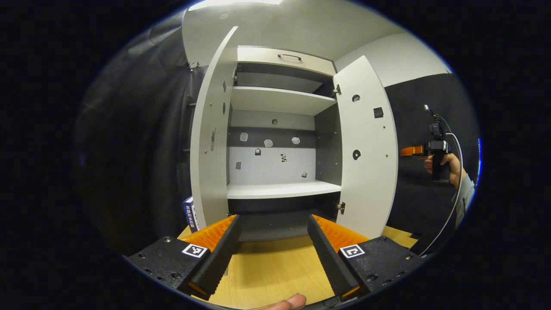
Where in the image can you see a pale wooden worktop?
[276, 266]

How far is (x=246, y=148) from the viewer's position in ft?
2.337

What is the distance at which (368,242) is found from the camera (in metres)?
0.062

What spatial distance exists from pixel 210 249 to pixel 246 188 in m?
0.497

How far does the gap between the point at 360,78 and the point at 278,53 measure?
382 millimetres

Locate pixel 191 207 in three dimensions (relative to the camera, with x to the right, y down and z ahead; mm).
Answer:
(-336, 228, 443)

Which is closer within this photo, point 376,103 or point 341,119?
point 376,103

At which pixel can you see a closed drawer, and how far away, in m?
[284, 59], 0.461 m

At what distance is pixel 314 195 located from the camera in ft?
2.626

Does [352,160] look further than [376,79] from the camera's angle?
Yes

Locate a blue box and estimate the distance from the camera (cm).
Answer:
(190, 213), 44.0 cm

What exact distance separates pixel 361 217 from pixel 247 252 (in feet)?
1.608

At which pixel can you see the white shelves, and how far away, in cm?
(282, 188), 56.0 cm

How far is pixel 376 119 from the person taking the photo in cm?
32.9

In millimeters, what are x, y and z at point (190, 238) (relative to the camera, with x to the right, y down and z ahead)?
(-70, 77, 79)

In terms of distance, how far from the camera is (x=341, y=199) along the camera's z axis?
20.50 inches

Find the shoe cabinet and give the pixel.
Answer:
(276, 147)

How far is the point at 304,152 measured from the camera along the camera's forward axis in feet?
2.557

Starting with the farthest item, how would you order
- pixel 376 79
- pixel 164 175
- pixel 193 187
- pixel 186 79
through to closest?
1. pixel 186 79
2. pixel 164 175
3. pixel 376 79
4. pixel 193 187

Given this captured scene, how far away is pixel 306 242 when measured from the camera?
1.811ft

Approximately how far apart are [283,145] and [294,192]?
348 millimetres

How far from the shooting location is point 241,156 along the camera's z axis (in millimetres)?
706
